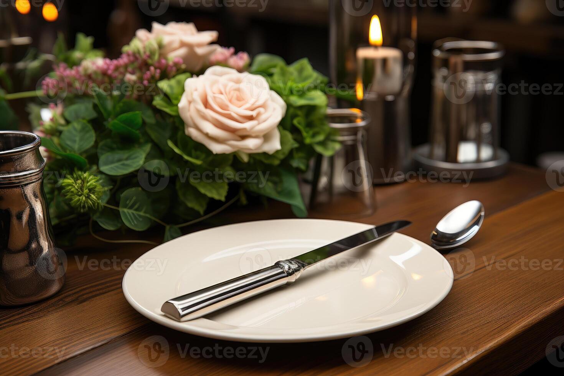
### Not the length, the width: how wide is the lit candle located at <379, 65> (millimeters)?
46 mm.

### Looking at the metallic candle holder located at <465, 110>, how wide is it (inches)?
2.8 in.

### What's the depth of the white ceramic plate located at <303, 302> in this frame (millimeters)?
615 mm.

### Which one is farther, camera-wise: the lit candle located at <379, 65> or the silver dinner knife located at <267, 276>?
The lit candle.

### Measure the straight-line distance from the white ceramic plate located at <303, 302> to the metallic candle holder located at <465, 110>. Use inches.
14.8 in.

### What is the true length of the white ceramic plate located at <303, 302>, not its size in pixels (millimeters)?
244 mm.

